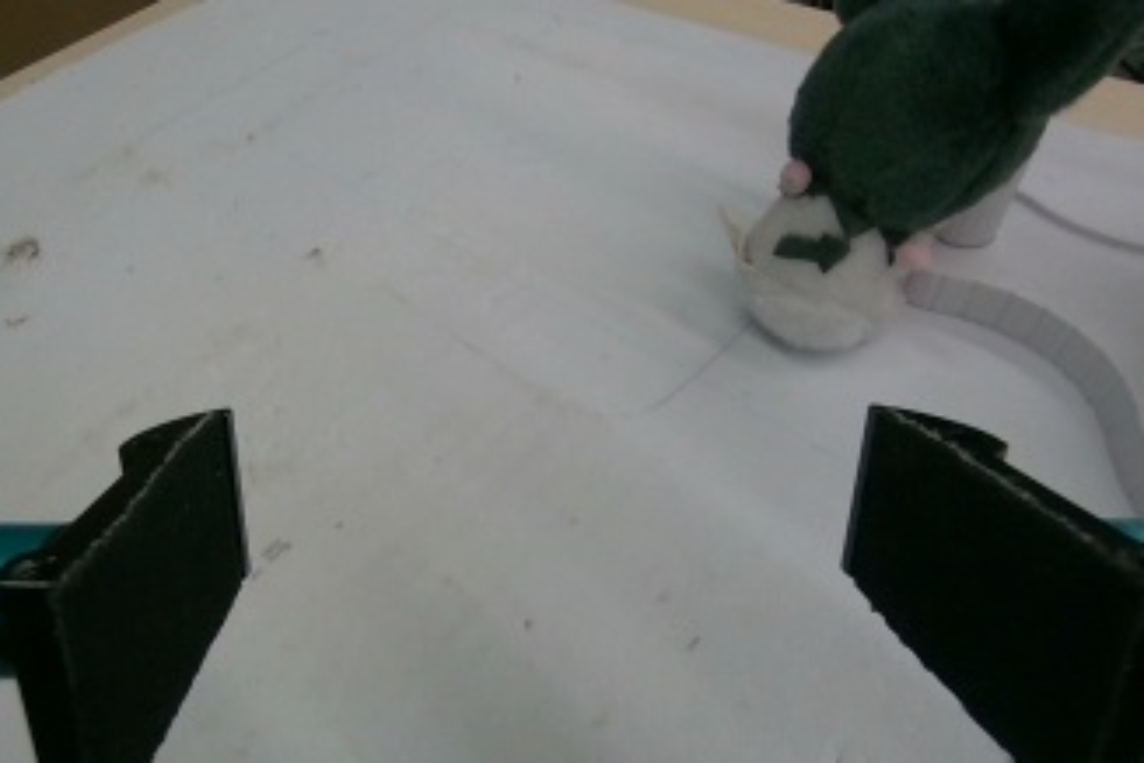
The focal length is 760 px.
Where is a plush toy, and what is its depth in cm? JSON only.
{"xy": [942, 78], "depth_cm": 19.0}
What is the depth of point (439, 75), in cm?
41.0
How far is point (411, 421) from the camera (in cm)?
26.1
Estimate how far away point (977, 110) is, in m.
0.189
